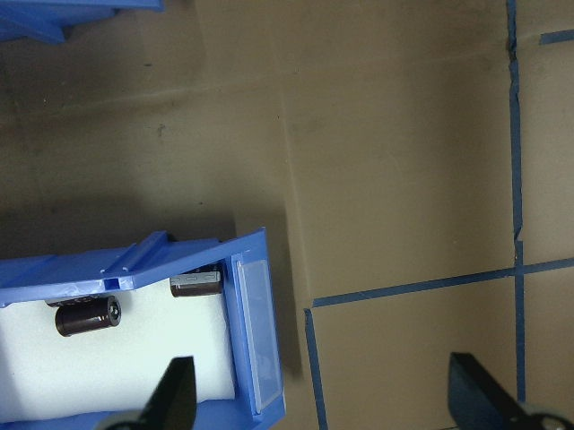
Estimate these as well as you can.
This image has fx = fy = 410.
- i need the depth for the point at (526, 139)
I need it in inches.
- about 16.7 in
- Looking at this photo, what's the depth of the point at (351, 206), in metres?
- about 0.433 m
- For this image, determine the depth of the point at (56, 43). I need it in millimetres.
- about 384 mm
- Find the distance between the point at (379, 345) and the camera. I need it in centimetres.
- about 47.0 cm
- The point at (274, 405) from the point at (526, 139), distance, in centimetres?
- about 37.0 cm
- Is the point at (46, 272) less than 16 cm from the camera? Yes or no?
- no
